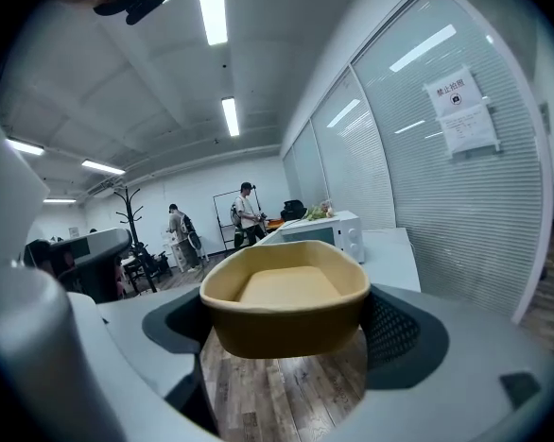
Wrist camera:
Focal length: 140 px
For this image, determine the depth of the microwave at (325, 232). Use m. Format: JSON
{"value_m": 0.85}
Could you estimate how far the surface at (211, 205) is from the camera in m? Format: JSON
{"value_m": 4.68}
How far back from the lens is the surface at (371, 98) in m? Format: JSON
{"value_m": 0.97}
